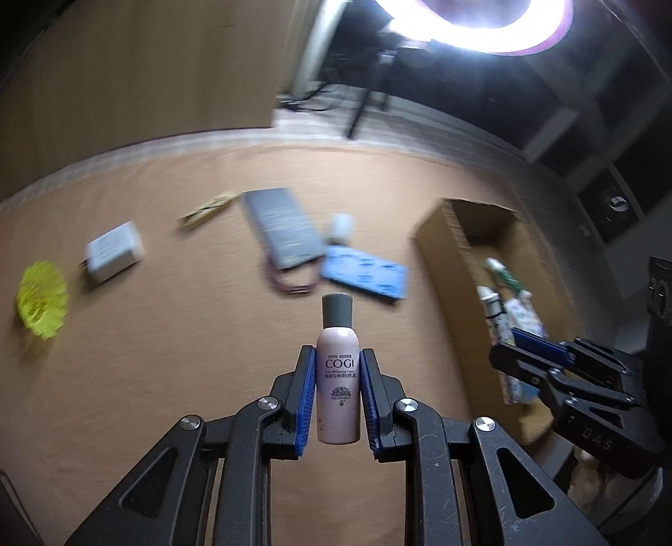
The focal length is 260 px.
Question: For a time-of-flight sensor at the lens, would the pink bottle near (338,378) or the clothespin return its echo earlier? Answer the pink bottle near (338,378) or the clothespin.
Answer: the pink bottle

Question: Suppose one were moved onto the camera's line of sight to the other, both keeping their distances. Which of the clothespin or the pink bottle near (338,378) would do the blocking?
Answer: the pink bottle

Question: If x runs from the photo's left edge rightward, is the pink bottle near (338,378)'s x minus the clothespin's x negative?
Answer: no

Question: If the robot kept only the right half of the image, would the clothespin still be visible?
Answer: no

